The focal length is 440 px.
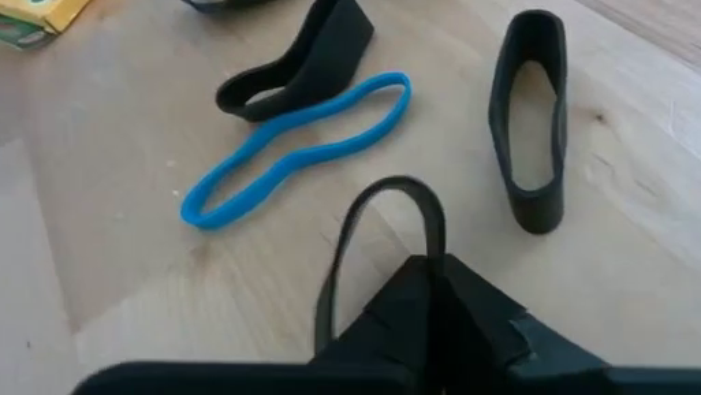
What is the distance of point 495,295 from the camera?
79 mm

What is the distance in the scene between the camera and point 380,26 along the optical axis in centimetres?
15.8

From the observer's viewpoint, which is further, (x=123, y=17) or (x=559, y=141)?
(x=123, y=17)

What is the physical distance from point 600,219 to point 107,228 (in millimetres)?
150

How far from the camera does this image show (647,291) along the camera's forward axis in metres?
0.094

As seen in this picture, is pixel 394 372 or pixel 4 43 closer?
pixel 394 372

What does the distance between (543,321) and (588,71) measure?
0.075 meters

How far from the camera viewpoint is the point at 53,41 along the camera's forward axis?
21.7 cm

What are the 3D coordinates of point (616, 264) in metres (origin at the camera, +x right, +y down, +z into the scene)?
(0.063, 0.016, 0.099)

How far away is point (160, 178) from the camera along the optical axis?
156 mm

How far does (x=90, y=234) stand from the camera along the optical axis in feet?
0.505

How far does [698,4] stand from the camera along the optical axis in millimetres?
123

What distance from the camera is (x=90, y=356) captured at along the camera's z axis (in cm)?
13.2

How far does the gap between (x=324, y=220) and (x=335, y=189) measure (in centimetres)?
1.0

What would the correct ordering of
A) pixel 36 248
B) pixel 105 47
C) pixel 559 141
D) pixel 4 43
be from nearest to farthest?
pixel 559 141, pixel 36 248, pixel 105 47, pixel 4 43

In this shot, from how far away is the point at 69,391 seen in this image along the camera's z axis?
12.9cm

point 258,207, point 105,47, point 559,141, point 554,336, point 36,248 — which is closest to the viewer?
point 554,336

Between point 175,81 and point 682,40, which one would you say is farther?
point 175,81

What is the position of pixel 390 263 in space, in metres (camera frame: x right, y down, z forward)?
(0.011, 0.017, 0.117)

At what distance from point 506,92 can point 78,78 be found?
0.584ft

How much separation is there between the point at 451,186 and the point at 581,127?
0.039 meters

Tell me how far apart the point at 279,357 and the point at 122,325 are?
2.04 inches

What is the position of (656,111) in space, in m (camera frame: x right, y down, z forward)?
(0.083, -0.023, 0.113)
